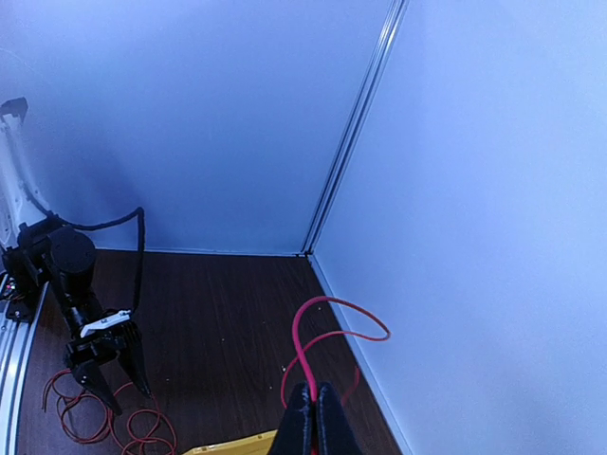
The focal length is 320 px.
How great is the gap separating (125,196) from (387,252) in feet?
2.107

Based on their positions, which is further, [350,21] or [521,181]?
[350,21]

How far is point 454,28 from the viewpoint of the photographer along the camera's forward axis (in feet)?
1.648

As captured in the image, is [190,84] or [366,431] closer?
[366,431]

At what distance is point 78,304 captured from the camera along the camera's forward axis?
328mm

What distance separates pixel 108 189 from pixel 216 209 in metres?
0.292

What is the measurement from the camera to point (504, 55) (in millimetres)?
413

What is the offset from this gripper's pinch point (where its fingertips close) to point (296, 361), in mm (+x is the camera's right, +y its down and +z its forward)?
(-27, 237, 555)

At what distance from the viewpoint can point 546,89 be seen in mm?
352

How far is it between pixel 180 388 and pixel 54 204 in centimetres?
55.6

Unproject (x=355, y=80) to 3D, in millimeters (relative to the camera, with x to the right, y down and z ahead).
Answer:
(116, -360, 738)

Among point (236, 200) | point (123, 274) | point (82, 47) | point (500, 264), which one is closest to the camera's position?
point (500, 264)

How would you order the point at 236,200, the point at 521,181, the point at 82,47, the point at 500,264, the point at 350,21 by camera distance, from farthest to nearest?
1. the point at 236,200
2. the point at 350,21
3. the point at 82,47
4. the point at 500,264
5. the point at 521,181

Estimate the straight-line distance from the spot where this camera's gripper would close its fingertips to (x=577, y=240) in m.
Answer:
0.421

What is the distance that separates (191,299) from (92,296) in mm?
348

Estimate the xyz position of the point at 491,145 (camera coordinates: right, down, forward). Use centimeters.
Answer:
(29.8, -13.0, 45.5)

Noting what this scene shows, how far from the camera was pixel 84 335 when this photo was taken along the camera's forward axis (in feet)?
0.990

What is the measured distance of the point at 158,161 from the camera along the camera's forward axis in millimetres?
696

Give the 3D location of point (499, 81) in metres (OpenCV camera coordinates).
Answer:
(0.315, -0.237, 0.430)

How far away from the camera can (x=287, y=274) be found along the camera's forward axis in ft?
2.867

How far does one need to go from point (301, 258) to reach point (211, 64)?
23.04 inches

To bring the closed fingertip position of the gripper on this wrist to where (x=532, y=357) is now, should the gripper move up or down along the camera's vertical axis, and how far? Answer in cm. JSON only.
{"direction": "down", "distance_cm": 13.7}

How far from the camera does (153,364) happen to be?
0.528 meters

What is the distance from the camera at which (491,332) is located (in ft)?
1.418

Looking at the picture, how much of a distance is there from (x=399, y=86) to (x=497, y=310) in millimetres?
509

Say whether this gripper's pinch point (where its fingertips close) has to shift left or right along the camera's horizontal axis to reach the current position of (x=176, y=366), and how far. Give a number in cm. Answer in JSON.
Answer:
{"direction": "left", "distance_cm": 25.5}

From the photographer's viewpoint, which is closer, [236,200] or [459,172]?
[459,172]
